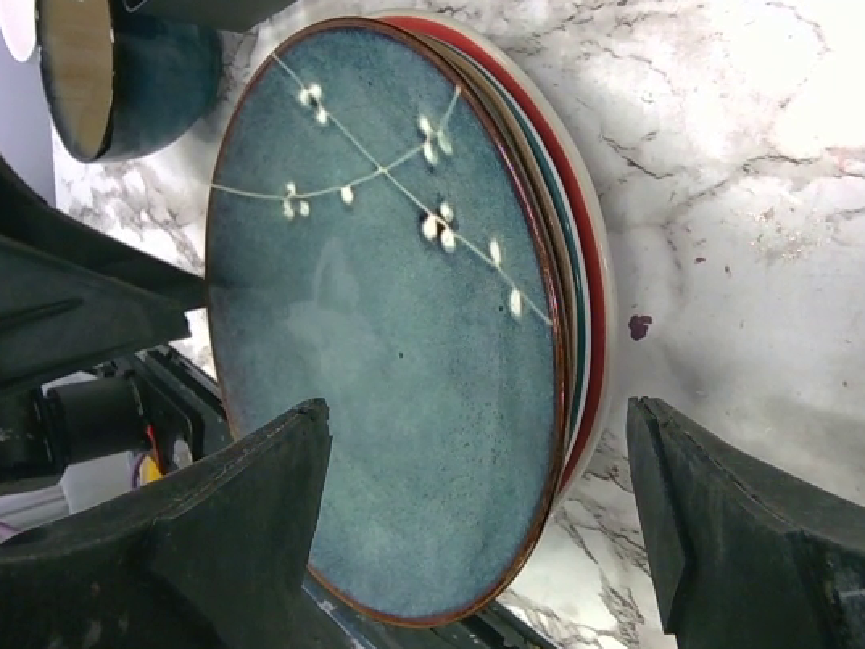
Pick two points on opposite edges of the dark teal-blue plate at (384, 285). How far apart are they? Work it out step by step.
Real span ≈ 19.1 cm
Edge pixels: (341, 19), (429, 623)
Span in the image = √((429 − 341)² + (623 − 19)²) = 610 px
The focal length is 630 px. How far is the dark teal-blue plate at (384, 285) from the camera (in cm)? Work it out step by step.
Distance from the camera = focal length × real span / span in the image = 630 × 19.1 / 610 = 19.7 cm
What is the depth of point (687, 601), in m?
0.10
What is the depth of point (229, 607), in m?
0.09
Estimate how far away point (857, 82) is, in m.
0.16
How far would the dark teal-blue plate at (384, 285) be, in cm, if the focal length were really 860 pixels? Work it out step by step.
Distance from the camera = focal length × real span / span in the image = 860 × 19.1 / 610 = 26.9 cm
